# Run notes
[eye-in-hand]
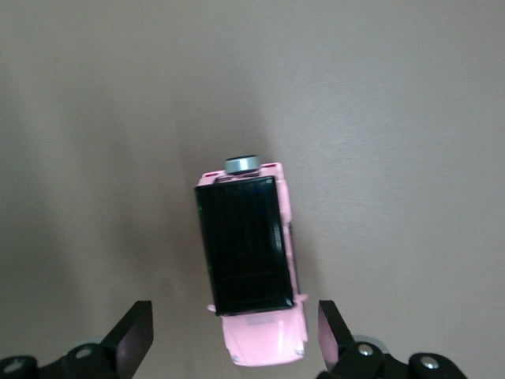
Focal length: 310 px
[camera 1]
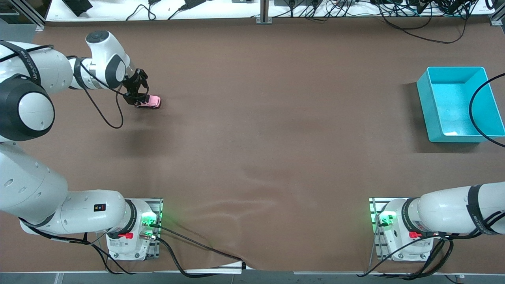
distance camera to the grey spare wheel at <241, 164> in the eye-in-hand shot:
7 inches.
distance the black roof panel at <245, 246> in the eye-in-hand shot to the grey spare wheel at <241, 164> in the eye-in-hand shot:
2 inches.
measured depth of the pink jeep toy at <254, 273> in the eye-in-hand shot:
6 inches.
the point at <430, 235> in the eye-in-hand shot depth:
8 inches.
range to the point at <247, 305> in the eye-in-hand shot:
6 inches.
